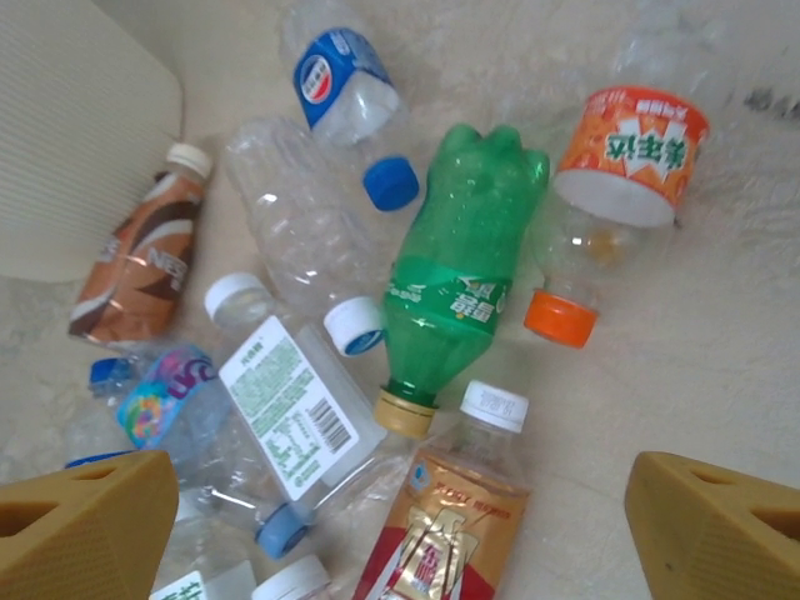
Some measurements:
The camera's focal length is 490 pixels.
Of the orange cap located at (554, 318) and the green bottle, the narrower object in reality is the orange cap.
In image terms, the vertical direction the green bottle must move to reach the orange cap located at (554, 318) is down.
